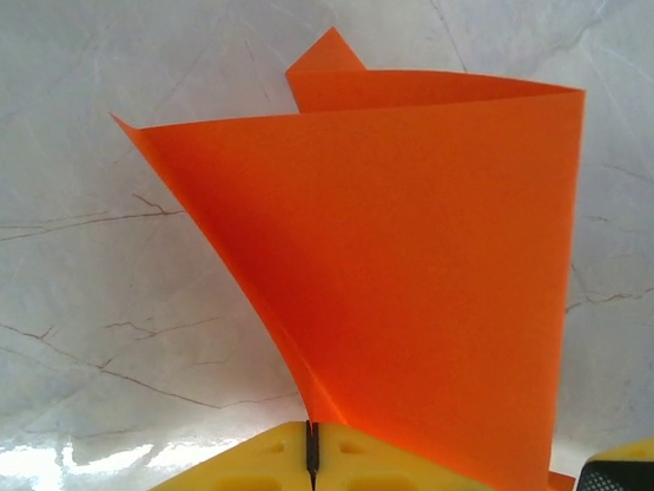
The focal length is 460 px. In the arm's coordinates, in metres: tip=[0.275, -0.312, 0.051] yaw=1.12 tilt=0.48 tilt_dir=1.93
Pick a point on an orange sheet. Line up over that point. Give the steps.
Orange sheet: pixel (389, 222)
Where the gripper would land: (272, 394)
Offset right in the picture ≈ 0.030 m
Offset up in the picture ≈ 0.044 m
Picture right, in the arm's axes = (cos(yaw), sin(yaw)) = (cos(1.12), sin(1.12)) = (0.436, 0.900)
Picture up, in the arm's axes = (-sin(yaw), cos(yaw)) = (-0.900, 0.436)
Move = offset right × picture right + offset up × picture up = 0.030 × (0.436, 0.900) + 0.044 × (-0.900, 0.436) = (-0.027, 0.046) m
Goal = tip + move = (0.275, -0.312) + (-0.027, 0.046) = (0.248, -0.266) m
Length of the move = √((-0.027)² + 0.046²) = 0.053 m
Lined up before moving (within 0.02 m)? 0.053 ≥ 0.02, so no
